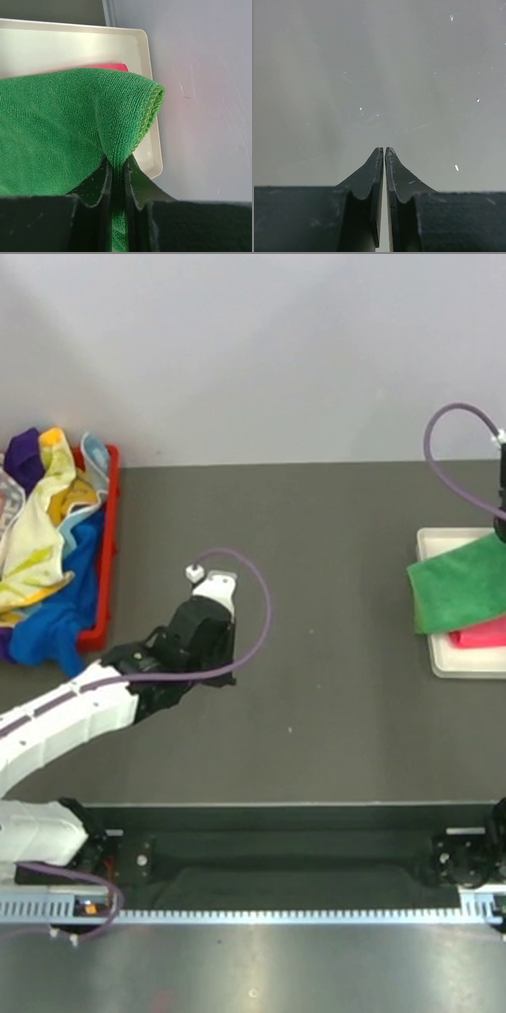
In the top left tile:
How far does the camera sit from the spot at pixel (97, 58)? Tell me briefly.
Approximately 35.8 cm.
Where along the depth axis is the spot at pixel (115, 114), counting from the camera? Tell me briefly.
Around 12.4 cm.
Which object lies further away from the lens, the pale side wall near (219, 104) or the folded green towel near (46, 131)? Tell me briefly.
The pale side wall is more distant.
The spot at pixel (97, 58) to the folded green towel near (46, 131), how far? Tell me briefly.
It's about 22.1 cm.
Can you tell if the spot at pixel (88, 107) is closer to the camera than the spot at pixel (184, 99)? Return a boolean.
true
